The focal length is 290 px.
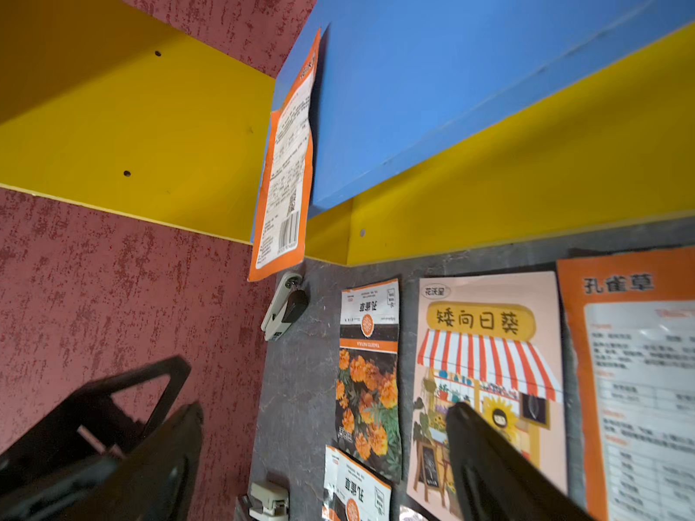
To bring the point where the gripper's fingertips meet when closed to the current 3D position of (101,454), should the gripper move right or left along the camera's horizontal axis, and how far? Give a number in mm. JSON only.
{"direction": "left", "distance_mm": 90}

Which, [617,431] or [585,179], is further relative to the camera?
[585,179]

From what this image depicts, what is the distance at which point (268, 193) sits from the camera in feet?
0.896

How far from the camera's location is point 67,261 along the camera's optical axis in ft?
1.616

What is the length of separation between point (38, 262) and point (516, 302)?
719 millimetres

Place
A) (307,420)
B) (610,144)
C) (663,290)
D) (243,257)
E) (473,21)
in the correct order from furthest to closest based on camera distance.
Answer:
(243,257)
(307,420)
(610,144)
(663,290)
(473,21)

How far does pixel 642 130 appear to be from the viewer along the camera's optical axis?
17.2cm

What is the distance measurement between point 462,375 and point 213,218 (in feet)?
0.894

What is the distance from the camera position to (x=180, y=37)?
29.8cm

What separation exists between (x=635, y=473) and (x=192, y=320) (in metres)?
0.649

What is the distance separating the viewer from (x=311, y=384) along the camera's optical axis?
0.433m

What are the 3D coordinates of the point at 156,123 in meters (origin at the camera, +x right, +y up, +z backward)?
(-0.196, 0.131, -0.277)

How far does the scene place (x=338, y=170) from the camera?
16.6 cm

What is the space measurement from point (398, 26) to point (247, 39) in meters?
0.425

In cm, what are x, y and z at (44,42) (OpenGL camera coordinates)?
(-27.2, 18.2, -23.0)

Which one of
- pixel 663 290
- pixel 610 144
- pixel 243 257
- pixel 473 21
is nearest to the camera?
pixel 473 21

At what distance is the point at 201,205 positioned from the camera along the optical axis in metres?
0.296

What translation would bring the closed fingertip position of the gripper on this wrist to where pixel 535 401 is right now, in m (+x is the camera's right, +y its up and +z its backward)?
(0.125, -0.033, -0.101)

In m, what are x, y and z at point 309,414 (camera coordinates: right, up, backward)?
(-0.058, -0.208, -0.423)

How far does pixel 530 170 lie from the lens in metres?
0.217

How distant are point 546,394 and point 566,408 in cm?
1.1

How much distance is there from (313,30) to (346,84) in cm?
12.2

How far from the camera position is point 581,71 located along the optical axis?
81 millimetres

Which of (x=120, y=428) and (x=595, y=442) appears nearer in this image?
(x=595, y=442)

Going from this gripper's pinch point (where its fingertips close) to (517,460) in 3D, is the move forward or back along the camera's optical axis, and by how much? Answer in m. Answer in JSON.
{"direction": "back", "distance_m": 0.020}

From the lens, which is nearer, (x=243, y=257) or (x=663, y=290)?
(x=663, y=290)

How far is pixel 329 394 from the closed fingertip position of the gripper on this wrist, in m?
0.318
